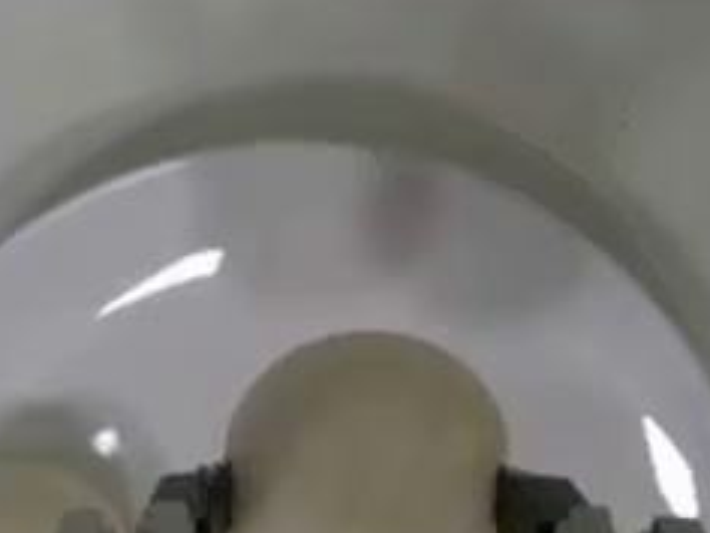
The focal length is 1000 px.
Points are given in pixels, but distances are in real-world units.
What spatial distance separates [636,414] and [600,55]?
0.123 m

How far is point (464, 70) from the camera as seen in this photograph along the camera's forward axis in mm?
345

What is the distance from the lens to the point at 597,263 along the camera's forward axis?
13.03 inches

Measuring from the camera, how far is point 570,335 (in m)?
0.339

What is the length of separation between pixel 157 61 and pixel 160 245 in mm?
64

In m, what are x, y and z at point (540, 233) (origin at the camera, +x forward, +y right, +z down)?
(0.329, 0.060, -0.011)

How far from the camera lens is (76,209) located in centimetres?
31.4

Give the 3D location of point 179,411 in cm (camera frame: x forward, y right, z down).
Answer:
(33.6, -6.0, 4.9)

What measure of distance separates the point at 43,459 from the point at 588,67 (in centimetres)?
22.8

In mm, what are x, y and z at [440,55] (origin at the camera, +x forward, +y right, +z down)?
(345, 29, -72)

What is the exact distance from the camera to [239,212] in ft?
1.067

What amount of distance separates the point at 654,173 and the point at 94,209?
0.628 ft

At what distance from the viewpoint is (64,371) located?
0.329m

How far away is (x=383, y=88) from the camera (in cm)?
34.4

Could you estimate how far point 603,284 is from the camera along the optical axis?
0.332 metres

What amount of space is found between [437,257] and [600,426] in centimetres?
8.1

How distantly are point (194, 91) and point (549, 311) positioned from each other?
0.463 feet

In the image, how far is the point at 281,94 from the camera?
0.341 m
